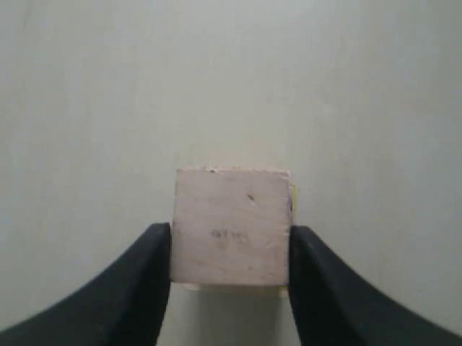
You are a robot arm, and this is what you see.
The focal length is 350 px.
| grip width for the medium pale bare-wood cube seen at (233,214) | 4.0 cm |
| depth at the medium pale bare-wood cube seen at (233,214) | 12.3 cm |
